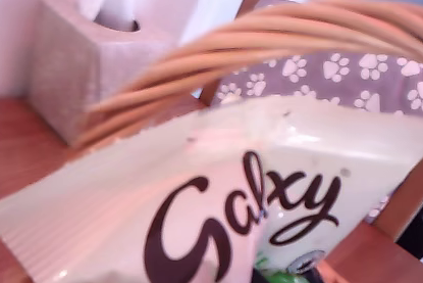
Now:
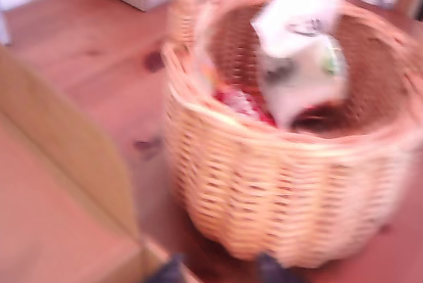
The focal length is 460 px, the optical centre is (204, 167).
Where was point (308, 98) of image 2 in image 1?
out of view
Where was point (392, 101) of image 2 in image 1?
out of view
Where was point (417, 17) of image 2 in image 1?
[404, 243]
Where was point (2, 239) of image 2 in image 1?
out of view
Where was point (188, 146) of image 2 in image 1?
out of view
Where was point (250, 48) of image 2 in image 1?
hidden
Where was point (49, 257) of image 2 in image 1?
out of view
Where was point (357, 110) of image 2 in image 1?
out of view
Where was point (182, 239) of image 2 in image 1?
out of view
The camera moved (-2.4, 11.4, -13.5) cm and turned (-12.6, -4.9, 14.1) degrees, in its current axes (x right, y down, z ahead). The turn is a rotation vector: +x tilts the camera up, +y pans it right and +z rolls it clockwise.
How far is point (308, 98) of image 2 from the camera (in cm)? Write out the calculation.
Match in image 1: out of view, so can't triangulate
Depth by eye ≈ 33.7 cm
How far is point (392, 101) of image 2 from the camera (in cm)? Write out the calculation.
Match in image 1: out of view, so can't triangulate
Depth by eye ≈ 32.0 cm
